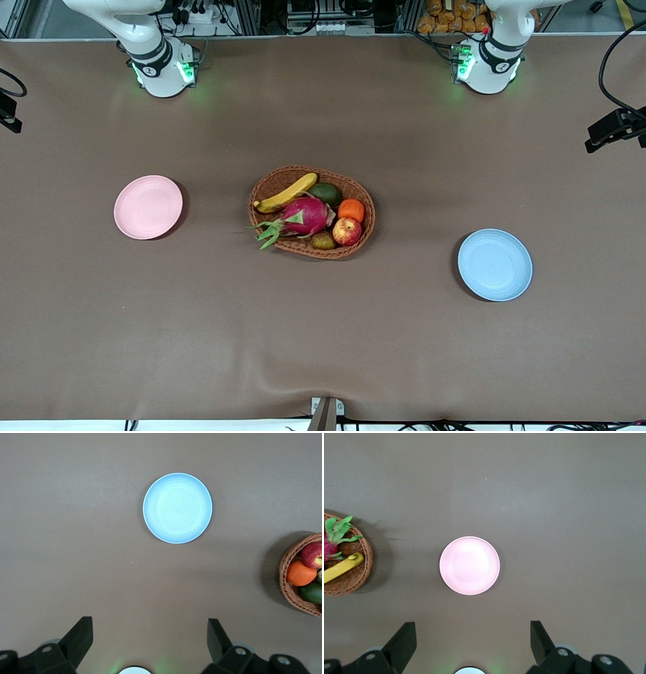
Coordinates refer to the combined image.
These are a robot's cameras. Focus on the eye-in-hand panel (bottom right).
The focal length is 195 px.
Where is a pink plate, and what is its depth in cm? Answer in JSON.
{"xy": [469, 565], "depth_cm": 65.2}
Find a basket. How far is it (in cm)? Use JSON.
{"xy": [354, 573], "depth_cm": 62.8}
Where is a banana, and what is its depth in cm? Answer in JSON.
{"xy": [343, 569], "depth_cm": 58.7}
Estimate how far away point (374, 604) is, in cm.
67.1
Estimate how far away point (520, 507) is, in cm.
63.5
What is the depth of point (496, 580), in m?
0.669
